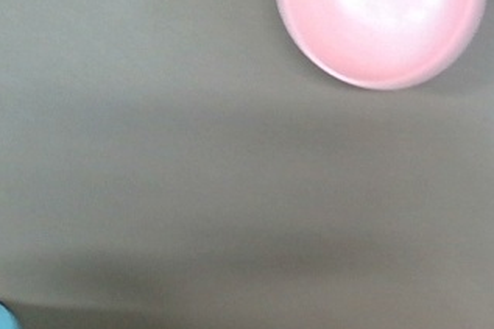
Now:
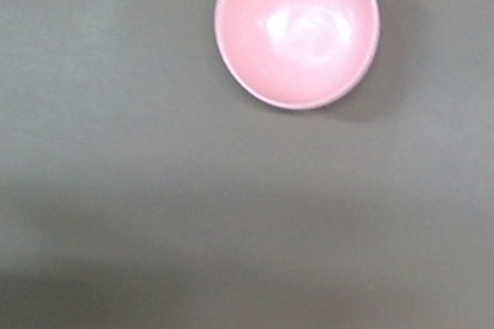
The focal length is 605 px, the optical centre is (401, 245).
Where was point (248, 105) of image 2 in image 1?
[318, 83]
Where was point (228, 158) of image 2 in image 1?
[297, 147]
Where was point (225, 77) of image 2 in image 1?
[286, 50]
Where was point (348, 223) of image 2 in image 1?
[443, 215]
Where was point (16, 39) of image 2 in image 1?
[37, 23]
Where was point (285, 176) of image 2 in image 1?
[366, 165]
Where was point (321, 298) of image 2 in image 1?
[415, 301]
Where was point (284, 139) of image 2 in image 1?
[362, 121]
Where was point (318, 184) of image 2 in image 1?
[406, 172]
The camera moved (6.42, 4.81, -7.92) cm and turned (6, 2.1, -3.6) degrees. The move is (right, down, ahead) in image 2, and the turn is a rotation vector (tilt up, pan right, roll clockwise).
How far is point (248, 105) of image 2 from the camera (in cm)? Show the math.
In image 1: (318, 83)
Lens distortion: small
Without the rotation = (318, 83) rotated by (-6, -2.1, 3.6) degrees = (306, 143)
Shift in x = 306 - 248 = 58 px
Pixels from centre = 306 - 401 = -95 px
Depth = (focal length · move right - pixels from centre · move ahead) / shift = (605 · 6.42 - (-95) · (-7.92)) / 58 = (3884.1 - 752.4) / 58 = 3131.7 / 58 = 54.0 cm
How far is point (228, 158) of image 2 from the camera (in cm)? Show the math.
In image 1: (297, 147)
Lens distortion: small
Without the rotation = (297, 147) rotated by (-6, -2.1, 3.6) degrees = (280, 204)
Shift in x = 280 - 228 = 52 px
Pixels from centre = 280 - 401 = -121 px
Depth = (focal length · move right - pixels from centre · move ahead) / shift = (605 · 6.42 - (-121) · (-7.92)) / 52 = (3884.1 - 958.32) / 52 = 2925.78 / 52 = 56.3 cm
